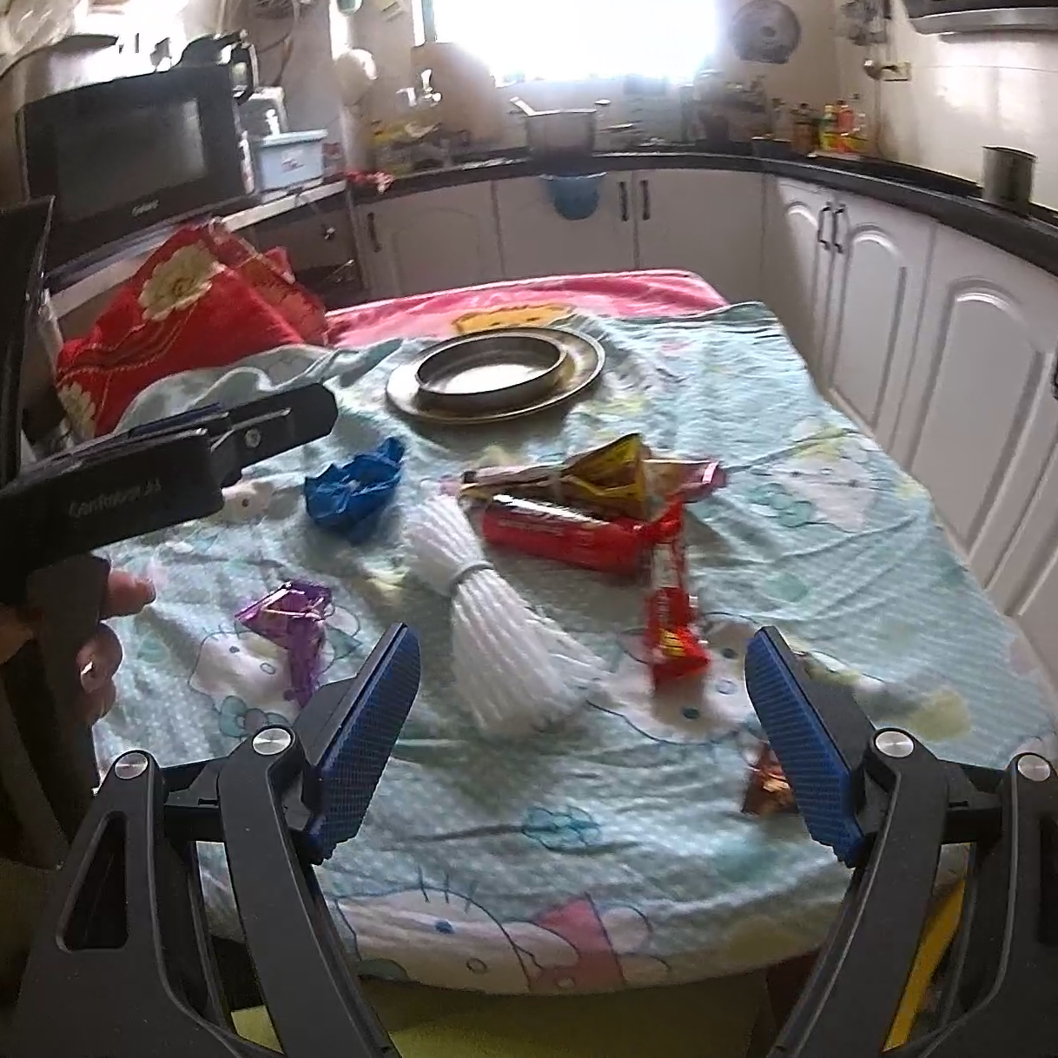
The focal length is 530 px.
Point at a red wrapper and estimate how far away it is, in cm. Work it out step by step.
Location: (545, 530)
Edge pixels: (482, 519), (648, 551)
Apparent size = √((648 - 482)² + (551 - 519)²) = 169 px
Actual size ≈ 9.6 cm
Depth = focal length · actual size / apparent size = 530 · 9.6 / 169 = 30.1 cm
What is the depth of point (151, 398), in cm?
40.9
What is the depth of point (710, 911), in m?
0.148
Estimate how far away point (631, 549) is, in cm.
27.4
